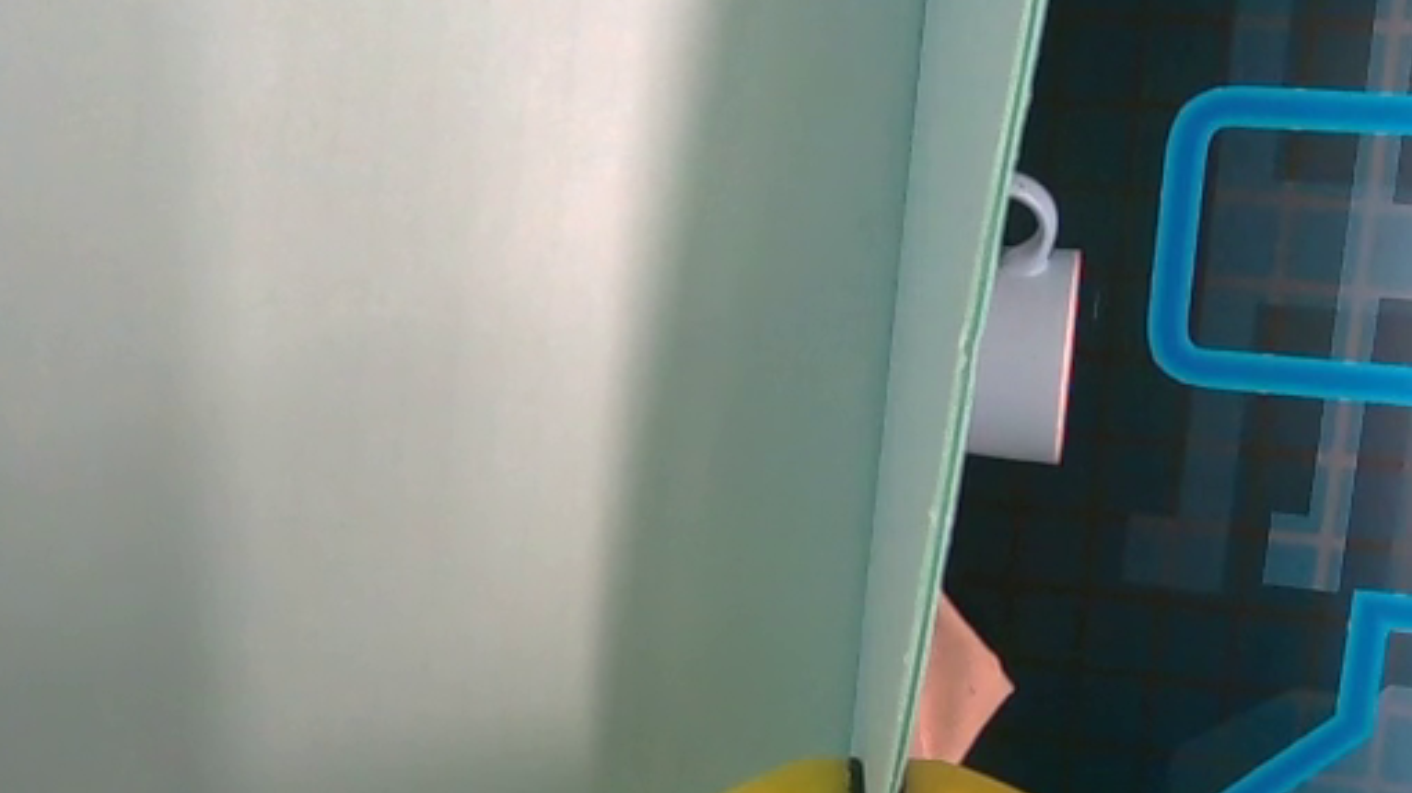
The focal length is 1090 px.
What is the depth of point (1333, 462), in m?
0.485
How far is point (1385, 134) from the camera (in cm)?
46.3
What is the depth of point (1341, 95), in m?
0.464
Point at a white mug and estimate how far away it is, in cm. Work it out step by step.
Location: (1029, 335)
Opposite edges: (1013, 457), (1045, 188)
Apparent size = √((1045 - 1013)² + (457 - 188)²) = 271 px
Actual size ≈ 9.8 cm
Depth = focal length × actual size / apparent size = 1090 × 9.8 / 271 = 39.4 cm
